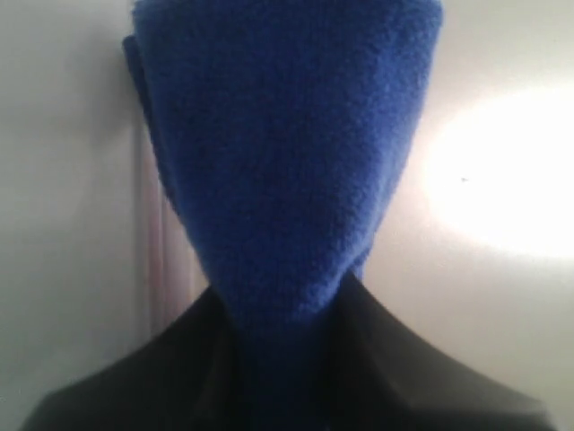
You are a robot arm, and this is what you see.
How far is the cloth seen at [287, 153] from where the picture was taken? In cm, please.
8.7 centimeters or so.
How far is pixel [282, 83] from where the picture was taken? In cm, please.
I'd say 8.5 centimeters.
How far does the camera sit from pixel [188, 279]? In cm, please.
The camera is 14.7 centimeters from pixel [188, 279].
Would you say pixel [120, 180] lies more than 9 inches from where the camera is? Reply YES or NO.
NO
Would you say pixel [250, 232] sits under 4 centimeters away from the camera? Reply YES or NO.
NO
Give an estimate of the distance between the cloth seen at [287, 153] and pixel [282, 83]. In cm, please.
Estimated: 1.3 centimeters.
